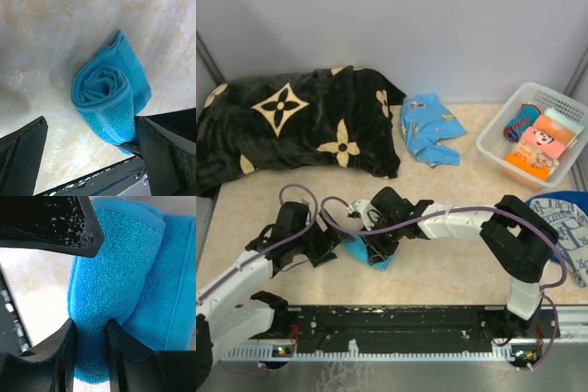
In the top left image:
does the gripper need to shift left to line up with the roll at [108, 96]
no
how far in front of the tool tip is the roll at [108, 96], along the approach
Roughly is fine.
2 cm
